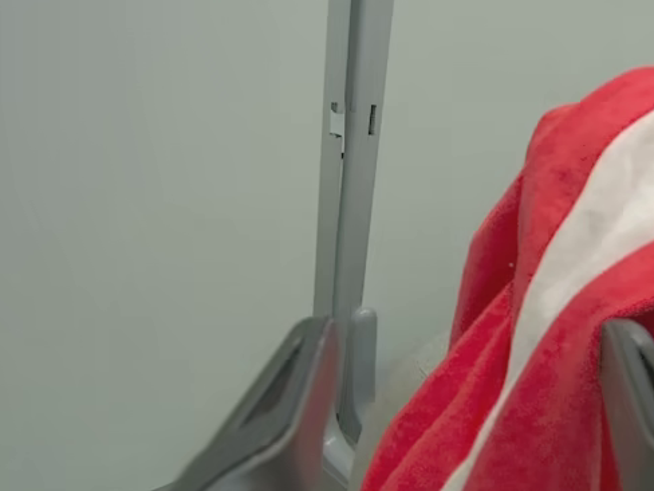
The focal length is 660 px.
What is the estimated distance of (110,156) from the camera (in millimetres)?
617

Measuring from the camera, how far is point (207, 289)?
0.712 meters

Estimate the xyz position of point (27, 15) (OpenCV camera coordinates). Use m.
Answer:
(-0.219, -0.170, 0.546)

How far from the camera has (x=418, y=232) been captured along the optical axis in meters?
0.871

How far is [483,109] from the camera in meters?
0.863

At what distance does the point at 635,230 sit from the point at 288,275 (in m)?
0.658

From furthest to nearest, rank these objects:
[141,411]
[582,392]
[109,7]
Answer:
[141,411] > [109,7] > [582,392]

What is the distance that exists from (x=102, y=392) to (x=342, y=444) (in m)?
0.297

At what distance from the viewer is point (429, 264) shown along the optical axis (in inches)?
35.57

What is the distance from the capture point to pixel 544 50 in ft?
2.927

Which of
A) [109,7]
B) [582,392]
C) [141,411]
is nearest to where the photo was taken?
[582,392]

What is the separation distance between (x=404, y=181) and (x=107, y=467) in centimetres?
46.3

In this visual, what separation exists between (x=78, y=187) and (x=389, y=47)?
35.9 cm

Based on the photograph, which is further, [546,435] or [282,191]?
[282,191]

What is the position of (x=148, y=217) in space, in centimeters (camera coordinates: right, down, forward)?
(-16.2, -2.4, 65.3)

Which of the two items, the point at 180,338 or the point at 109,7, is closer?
the point at 109,7

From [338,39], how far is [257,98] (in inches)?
4.47

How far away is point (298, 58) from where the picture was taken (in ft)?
2.282

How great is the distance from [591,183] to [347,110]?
2.081 feet

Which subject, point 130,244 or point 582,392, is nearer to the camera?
point 582,392

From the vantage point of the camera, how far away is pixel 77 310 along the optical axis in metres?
0.639

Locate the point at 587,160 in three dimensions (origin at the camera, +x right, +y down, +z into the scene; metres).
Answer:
(0.059, -0.020, 0.143)

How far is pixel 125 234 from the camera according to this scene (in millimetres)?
644
